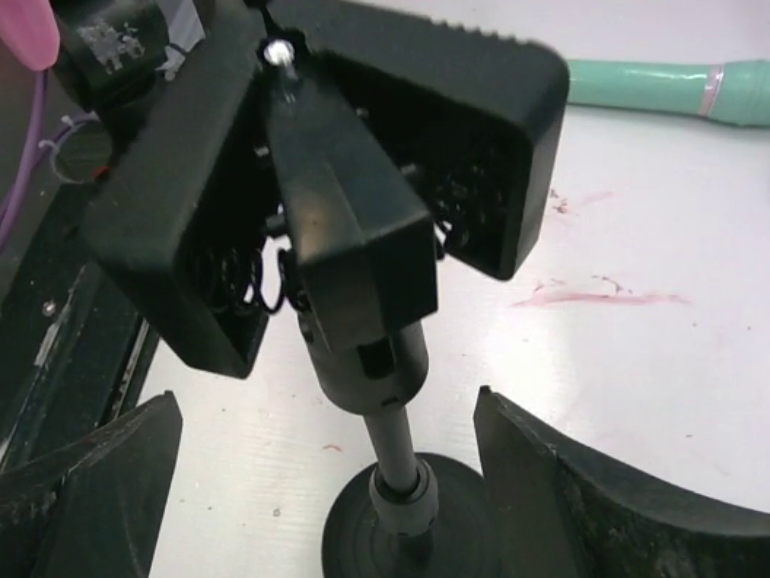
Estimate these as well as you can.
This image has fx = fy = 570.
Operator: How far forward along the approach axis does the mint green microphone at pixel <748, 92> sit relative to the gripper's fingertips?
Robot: 12.3 inches.
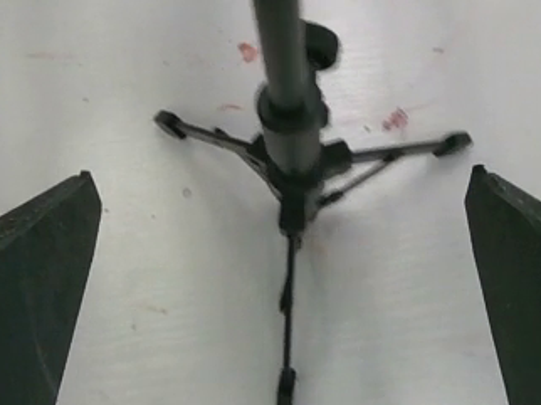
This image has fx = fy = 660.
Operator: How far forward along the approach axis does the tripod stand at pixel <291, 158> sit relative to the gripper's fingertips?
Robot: 1.7 inches.
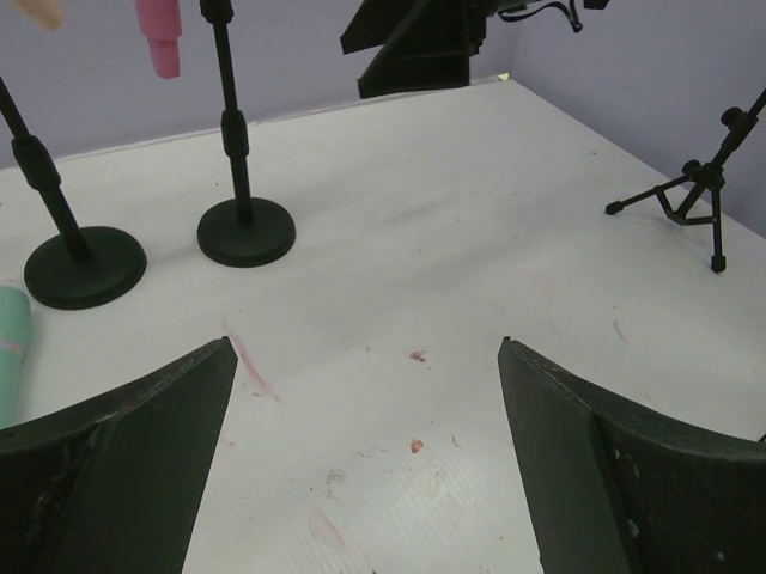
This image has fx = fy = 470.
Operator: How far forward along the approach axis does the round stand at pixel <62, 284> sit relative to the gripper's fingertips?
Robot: 8.4 inches.
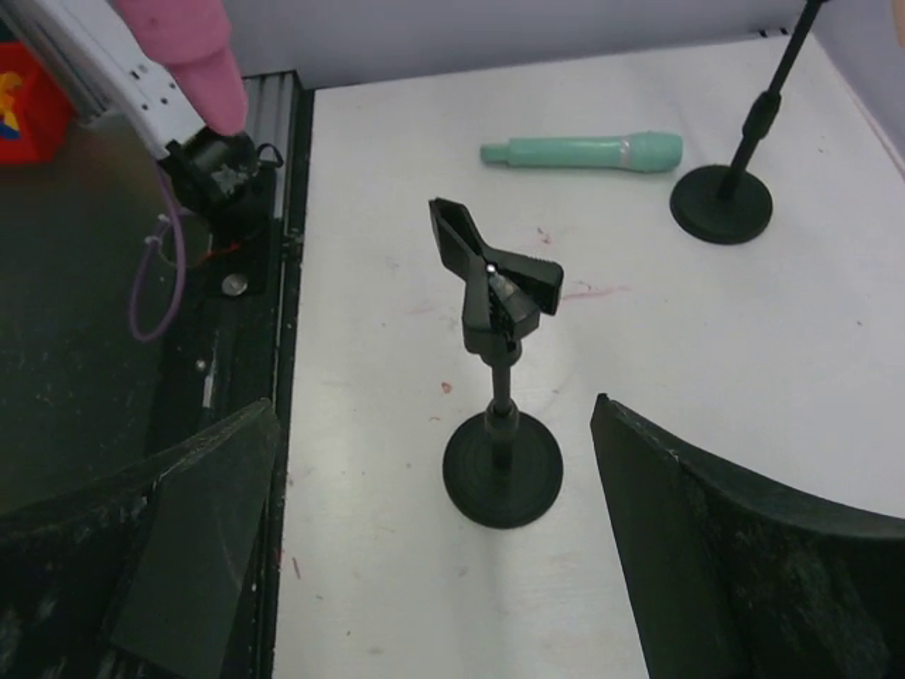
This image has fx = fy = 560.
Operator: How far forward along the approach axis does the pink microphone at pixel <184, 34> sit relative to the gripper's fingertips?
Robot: 4.5 inches.
